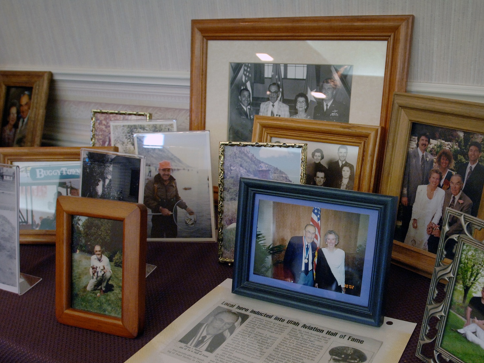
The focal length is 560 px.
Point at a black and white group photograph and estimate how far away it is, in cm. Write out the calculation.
Position in the image: (286, 93)
Opposite edges: (230, 100), (350, 86)
Size in the image = sqrt((350 - 230)^2 + (100 - 86)^2) = 121 px
True size: about 20.7 cm
Depth = focal length * true size / size in the image = 560 * 20.7 / 121 = 95.8 cm
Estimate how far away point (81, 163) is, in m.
0.872
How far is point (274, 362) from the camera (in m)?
0.664
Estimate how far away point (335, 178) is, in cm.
89.0
